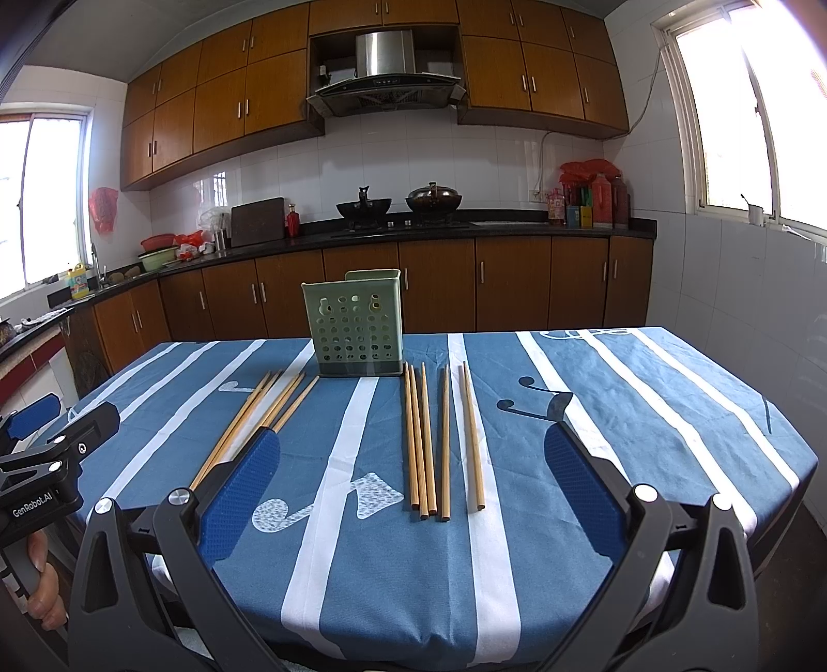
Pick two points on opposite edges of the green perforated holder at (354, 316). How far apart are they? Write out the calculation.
True size ≈ 12.6 cm
Opposite edges: (310, 325), (401, 322)
Size in pixels = sqrt((401 - 310)^2 + (325 - 322)^2) = 91 px
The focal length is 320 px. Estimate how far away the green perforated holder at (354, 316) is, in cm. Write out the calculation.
Depth = focal length * true size / size in pixels = 320 * 12.6 / 91 = 44.3 cm
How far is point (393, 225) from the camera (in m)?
1.64
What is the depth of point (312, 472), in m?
0.27
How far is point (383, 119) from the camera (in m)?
1.71
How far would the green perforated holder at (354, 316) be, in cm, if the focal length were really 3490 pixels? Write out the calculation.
Depth = focal length * true size / size in pixels = 3490 * 12.6 / 91 = 483.2 cm
